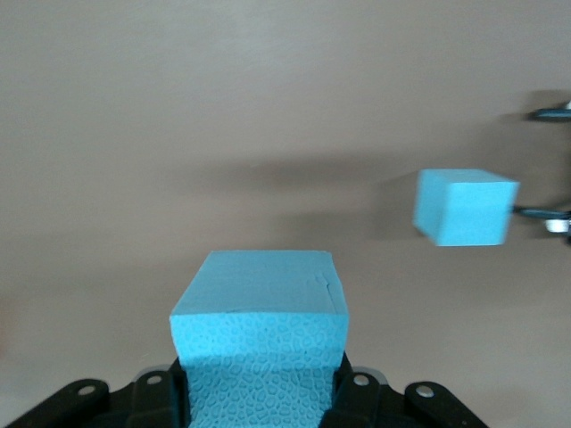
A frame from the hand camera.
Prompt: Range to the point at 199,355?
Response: Its depth is about 0.120 meters.

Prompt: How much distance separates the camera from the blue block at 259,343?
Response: Maybe 0.118 meters.

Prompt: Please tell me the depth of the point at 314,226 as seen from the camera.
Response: That's 0.366 meters.

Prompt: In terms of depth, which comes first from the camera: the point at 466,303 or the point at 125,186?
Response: Should be the point at 125,186.

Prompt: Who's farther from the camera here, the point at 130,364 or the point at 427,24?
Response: That's the point at 130,364.

